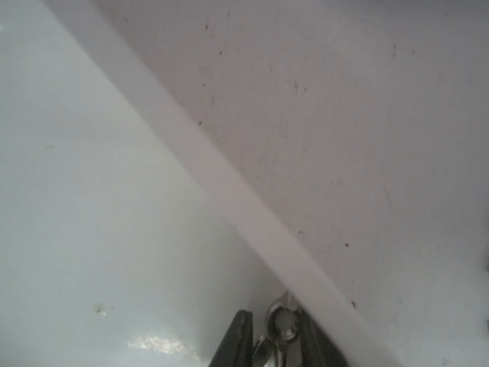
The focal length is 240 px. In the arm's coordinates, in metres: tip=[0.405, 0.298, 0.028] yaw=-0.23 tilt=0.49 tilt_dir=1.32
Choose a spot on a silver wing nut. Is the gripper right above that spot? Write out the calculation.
Silver wing nut: at (280, 323)
Going straight down, the gripper lands at: (262, 308)
Gap right in the image ≈ 0.007 m
Gap up in the image ≈ -0.004 m
Image right, in the arm's axes = (cos(yaw), sin(yaw)) = (cos(-0.23), sin(-0.23)) = (0.974, -0.228)
Image up, in the arm's axes = (-sin(yaw), cos(yaw)) = (0.228, 0.974)
Move = gap right · image right + gap up · image up = 0.007 · (0.974, -0.228) + (-0.004) · (0.228, 0.974) = (0.006, -0.005) m
Goal = tip + move = (0.405, 0.298) + (0.006, -0.005) = (0.411, 0.293) m
Length of the move = √(0.006² + (-0.005)²) = 0.008 m
Lined up (within 0.02 m)? 0.008 < 0.02, so yes
